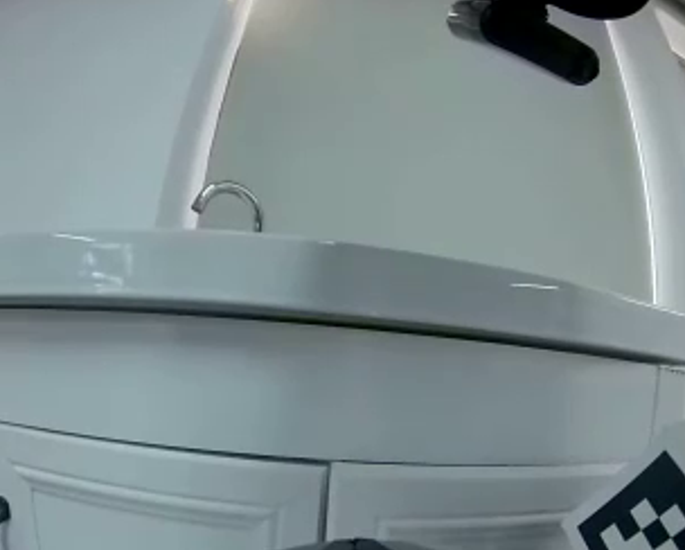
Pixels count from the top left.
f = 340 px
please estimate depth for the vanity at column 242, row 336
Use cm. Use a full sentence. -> Seen from the camera, the vanity at column 242, row 336 lies at a depth of 21.6 cm.
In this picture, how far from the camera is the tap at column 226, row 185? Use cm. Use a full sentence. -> The camera sees the tap at column 226, row 185 at a depth of 64.2 cm.
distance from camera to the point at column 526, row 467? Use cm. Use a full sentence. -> The camera sees the point at column 526, row 467 at a depth of 20.1 cm.
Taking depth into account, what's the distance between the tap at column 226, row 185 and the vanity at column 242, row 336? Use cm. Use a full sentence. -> The vector from the tap at column 226, row 185 to the vanity at column 242, row 336 has a length of 49.8 cm.
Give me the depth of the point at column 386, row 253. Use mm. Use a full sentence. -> From where the picture was taken, the point at column 386, row 253 is about 221 mm away.
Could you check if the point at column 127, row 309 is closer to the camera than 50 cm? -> Yes.
